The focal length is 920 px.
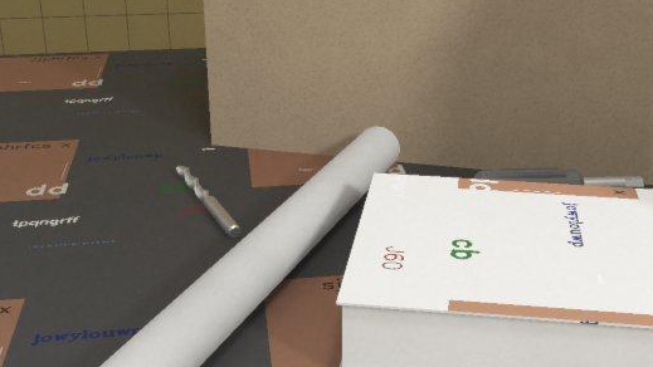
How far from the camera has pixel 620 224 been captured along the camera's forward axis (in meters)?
0.387

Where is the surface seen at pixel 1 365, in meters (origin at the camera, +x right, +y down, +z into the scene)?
(-0.123, 0.069, 0.360)

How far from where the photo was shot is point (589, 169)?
0.509 m

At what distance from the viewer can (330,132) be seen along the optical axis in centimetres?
53.9

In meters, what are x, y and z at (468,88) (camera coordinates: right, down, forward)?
(0.079, -0.053, 0.507)

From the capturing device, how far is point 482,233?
0.381m

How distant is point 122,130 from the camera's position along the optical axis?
586 mm

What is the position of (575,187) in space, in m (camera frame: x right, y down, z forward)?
(0.114, 0.002, 0.421)

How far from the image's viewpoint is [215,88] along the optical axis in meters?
0.546

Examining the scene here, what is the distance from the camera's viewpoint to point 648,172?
0.501 m

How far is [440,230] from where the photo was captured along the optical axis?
0.383 metres

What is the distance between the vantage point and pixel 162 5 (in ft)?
3.028

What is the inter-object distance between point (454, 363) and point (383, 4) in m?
0.231
